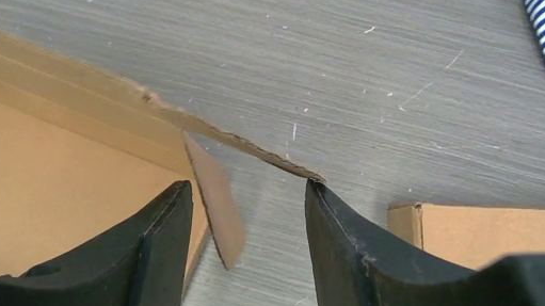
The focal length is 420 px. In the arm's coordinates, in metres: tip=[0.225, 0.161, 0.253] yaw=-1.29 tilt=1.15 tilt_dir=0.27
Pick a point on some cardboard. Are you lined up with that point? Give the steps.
Cardboard: pixel (466, 236)
Where the gripper would land if lowered vertically: (242, 229)
Gap right in the image ≈ 0.175 m
Gap up in the image ≈ -0.010 m
Image right, in the arm's axes = (cos(yaw), sin(yaw)) = (cos(-1.29), sin(-1.29)) = (0.277, -0.961)
Image up, in the arm's axes = (-sin(yaw), cos(yaw)) = (0.961, 0.277)
Move = gap right × image right + gap up × image up = 0.175 × (0.277, -0.961) + (-0.010) × (0.961, 0.277) = (0.039, -0.171) m
Target = tip + move = (0.225, 0.161) + (0.039, -0.171) = (0.264, -0.010) m
Distance to move = √(0.039² + (-0.171)²) = 0.175 m
Lined up (within 0.02 m)? 0.175 ≥ 0.02, so no
